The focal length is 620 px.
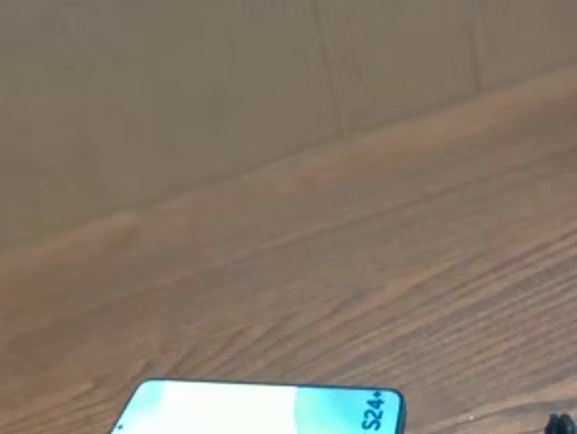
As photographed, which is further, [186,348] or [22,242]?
[22,242]

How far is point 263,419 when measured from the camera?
0.319 meters

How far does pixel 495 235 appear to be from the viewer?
0.431 m

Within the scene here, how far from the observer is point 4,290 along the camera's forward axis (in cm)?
53.3

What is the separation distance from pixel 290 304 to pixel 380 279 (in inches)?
2.45

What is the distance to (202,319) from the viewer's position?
1.402 feet

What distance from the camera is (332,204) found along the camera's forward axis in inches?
20.57

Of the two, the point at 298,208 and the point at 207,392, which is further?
the point at 298,208

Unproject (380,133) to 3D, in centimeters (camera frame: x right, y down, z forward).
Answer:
(8.9, -8.1, 62.5)

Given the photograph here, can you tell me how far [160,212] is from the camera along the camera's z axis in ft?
1.958

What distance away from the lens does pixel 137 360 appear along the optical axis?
40.5cm

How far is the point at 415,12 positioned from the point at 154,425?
1.495 ft

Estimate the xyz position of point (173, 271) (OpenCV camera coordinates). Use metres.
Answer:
(-0.093, 0.044, 0.492)

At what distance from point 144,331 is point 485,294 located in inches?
8.94

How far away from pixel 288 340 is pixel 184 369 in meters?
0.067

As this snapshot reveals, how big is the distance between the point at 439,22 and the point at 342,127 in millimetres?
135

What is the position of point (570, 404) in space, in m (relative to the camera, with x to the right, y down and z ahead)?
(0.131, 0.088, 0.297)

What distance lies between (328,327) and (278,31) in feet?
1.036

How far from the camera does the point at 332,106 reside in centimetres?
62.8

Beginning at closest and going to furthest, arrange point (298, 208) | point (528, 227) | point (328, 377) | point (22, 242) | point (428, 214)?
point (328, 377), point (528, 227), point (428, 214), point (298, 208), point (22, 242)

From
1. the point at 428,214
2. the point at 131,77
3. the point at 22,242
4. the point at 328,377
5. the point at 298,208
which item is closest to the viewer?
the point at 328,377

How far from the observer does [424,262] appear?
42.2 cm

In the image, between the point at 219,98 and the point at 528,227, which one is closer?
the point at 528,227
